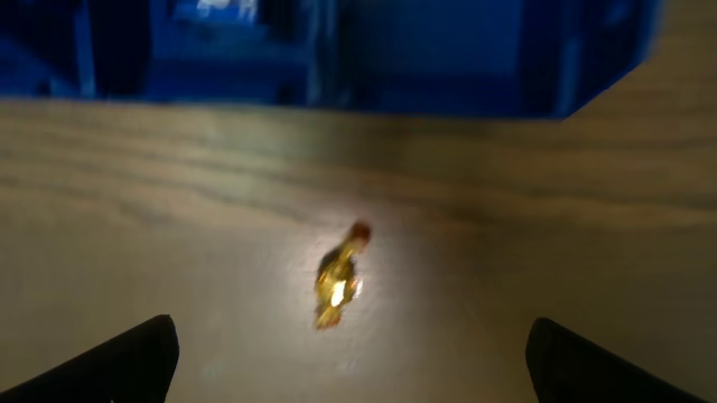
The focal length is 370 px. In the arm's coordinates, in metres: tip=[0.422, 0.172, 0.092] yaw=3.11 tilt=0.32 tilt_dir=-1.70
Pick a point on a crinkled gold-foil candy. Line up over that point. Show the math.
Crinkled gold-foil candy: at (340, 280)
Going straight down, the gripper lands at: (353, 226)
Offset right in the picture ≈ -0.006 m
Offset up in the picture ≈ -0.026 m
Picture right, in the arm's axes = (cos(yaw), sin(yaw)) = (cos(3.11), sin(3.11)) = (-1.000, 0.032)
Picture up, in the arm's axes = (-sin(yaw), cos(yaw)) = (-0.032, -1.000)
Move = offset right · picture right + offset up · picture up = -0.006 · (-1.000, 0.032) + (-0.026) · (-0.032, -1.000) = (0.007, 0.026) m
Target = tip + move = (0.422, 0.172) + (0.007, 0.026) = (0.429, 0.198) m
Distance to move = √(0.007² + 0.026²) = 0.027 m
Lined up to begin with (within 0.02 m)? 0.027 ≥ 0.02, so no
